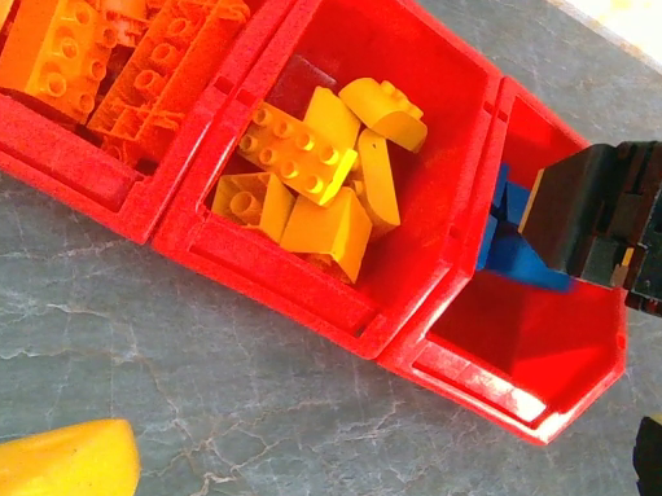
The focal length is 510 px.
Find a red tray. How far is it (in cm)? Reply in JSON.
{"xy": [354, 26], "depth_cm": 29.4}
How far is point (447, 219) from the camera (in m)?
0.245
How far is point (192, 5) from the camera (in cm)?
24.8
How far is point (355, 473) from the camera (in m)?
0.264
